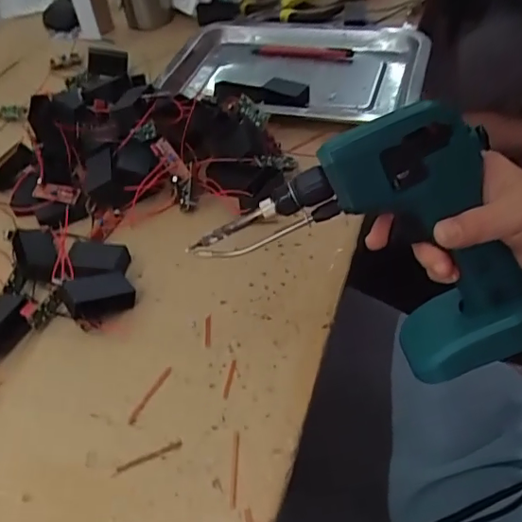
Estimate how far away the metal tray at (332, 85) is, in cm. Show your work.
Edges: (163, 73), (425, 77)
Real span ≈ 32.4 cm
Span in pixels = √((425 - 163)² + (77 - 73)²) = 262 px
Focal length ≈ 530 px
Depth = focal length × real span / span in pixels = 530 × 32.4 / 262 = 65.5 cm
